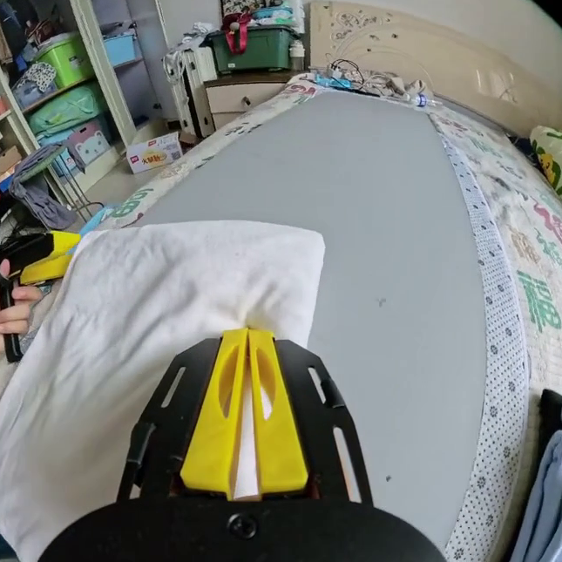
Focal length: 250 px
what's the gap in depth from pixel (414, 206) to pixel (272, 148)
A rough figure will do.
~137 millimetres
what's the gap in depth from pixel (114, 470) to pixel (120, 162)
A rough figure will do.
~1845 millimetres
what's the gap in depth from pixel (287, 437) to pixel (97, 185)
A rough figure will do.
~1722 millimetres
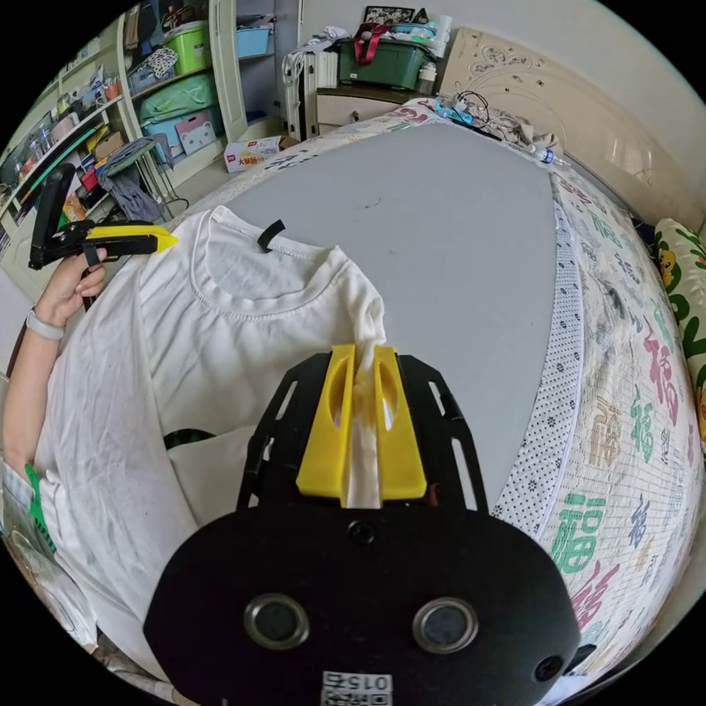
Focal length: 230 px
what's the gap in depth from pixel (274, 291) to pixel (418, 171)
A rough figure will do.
~153 millimetres
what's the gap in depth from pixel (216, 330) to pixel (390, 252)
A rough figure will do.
~61 millimetres
